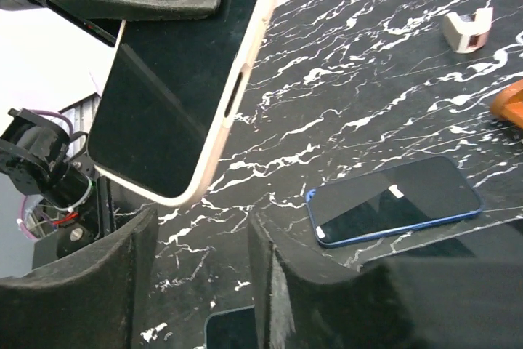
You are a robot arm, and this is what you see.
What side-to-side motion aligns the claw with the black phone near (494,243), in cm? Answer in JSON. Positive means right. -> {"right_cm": 23.6}
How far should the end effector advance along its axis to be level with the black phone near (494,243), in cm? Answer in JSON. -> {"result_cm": 3.8}
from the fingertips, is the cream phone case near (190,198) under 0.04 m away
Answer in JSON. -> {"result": true}
